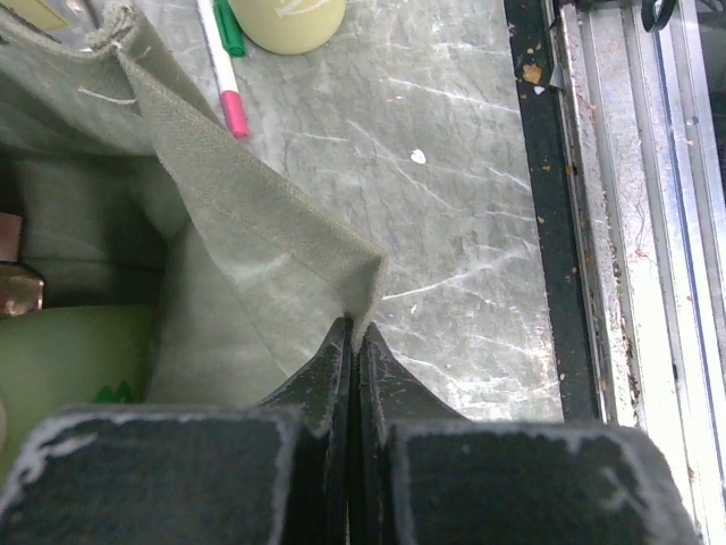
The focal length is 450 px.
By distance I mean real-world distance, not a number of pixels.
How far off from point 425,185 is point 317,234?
185mm

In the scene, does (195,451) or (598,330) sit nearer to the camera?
(195,451)

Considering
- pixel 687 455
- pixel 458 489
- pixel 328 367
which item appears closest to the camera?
pixel 458 489

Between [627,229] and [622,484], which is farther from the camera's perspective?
[627,229]

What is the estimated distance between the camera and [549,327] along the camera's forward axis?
29.5 centimetres

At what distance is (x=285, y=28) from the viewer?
272 mm

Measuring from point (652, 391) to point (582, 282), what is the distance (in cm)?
8.3

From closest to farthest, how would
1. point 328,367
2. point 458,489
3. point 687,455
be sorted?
point 458,489, point 328,367, point 687,455

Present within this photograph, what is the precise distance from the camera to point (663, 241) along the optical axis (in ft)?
0.962

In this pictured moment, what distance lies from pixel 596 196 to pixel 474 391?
0.154m

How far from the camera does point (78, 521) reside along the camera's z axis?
0.094ft

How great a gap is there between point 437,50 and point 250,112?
136 mm

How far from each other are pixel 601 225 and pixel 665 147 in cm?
6.8

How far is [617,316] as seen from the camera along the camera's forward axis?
29.4cm

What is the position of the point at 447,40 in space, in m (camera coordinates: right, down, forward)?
(0.059, -0.162, 0.304)

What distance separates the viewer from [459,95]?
30.2 centimetres

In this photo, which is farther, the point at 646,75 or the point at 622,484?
the point at 646,75

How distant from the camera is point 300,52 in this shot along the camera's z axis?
30.1cm

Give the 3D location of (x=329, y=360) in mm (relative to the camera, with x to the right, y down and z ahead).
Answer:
(-7, 20, 103)

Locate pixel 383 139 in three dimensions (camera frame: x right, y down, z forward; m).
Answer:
(0.015, -0.093, 0.302)

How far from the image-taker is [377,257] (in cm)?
12.7

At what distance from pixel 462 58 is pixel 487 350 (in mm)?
199

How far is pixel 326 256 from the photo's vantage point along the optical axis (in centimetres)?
13.6
